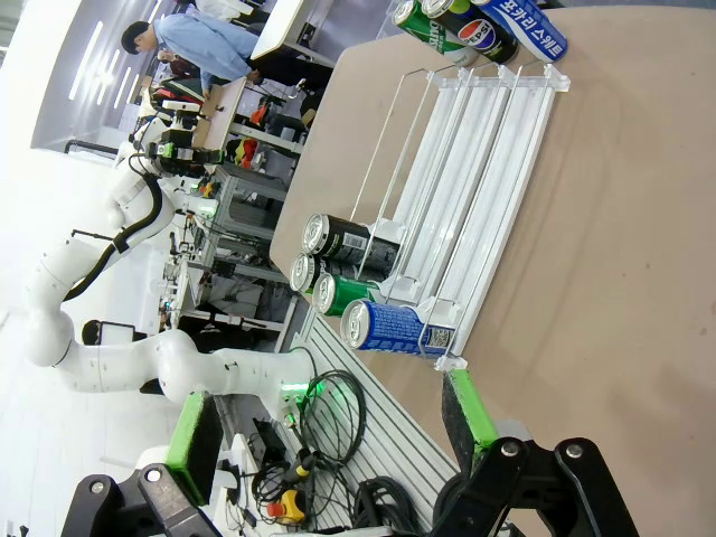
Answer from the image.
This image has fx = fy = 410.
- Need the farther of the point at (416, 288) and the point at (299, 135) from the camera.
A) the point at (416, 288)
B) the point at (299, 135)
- B)
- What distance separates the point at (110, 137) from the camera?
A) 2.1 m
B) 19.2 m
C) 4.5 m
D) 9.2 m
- C)
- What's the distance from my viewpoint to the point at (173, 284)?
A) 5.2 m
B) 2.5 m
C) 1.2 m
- B)
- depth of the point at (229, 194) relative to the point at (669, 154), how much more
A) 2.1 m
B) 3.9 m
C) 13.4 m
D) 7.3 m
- A)
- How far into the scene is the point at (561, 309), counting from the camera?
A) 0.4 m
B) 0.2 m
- A)
